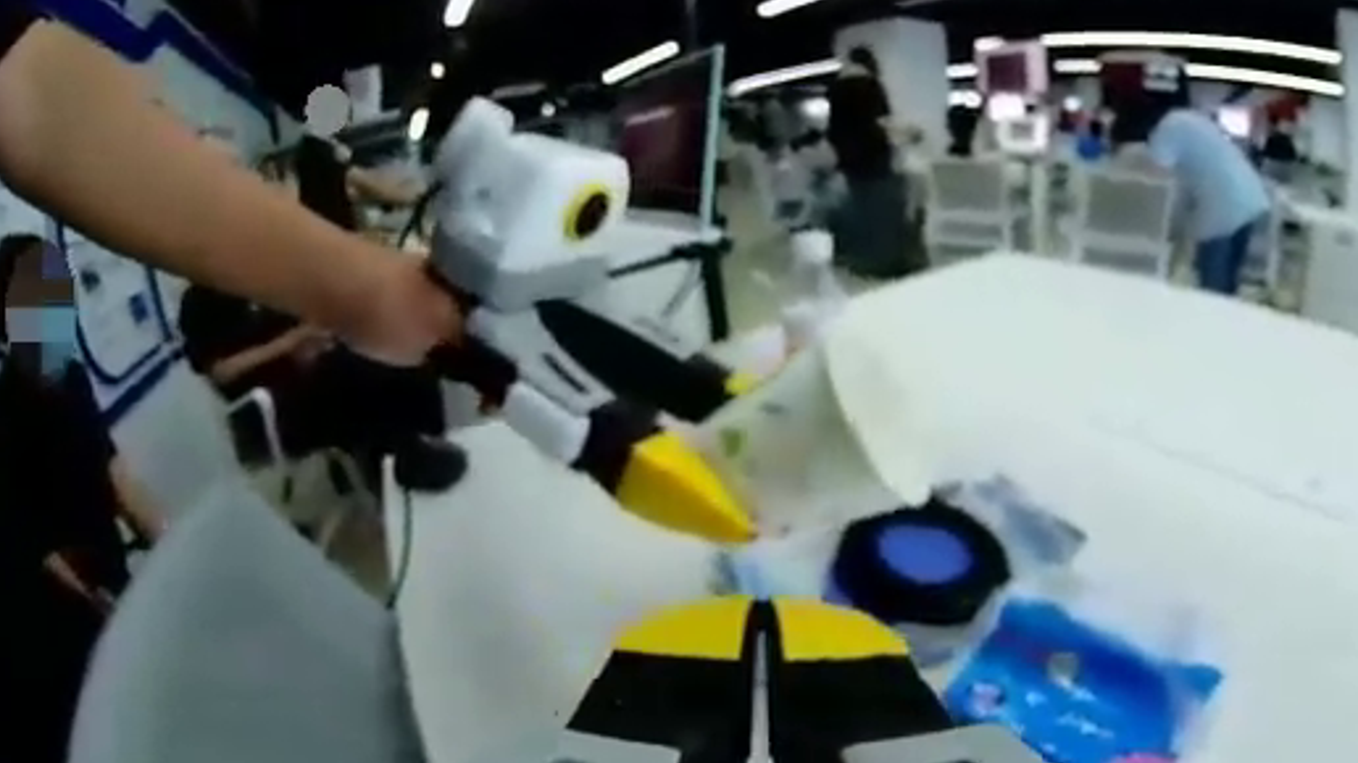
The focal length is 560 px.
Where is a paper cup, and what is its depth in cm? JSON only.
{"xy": [822, 445], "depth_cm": 16.8}
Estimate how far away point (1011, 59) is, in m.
2.902
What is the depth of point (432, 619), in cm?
30.2
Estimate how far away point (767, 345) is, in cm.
72.2
